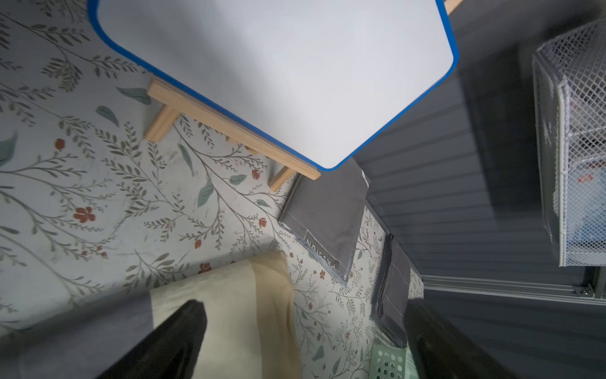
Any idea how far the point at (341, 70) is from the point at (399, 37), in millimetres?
It's about 62 mm.
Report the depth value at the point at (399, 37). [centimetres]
It's 21.0 cm away.
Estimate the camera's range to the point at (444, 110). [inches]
It's roughly 15.7 in from the lens.
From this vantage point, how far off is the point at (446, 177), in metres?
About 0.502 m from the camera.
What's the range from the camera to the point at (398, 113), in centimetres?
Close to 28.3 cm.
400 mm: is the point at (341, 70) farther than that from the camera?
No.
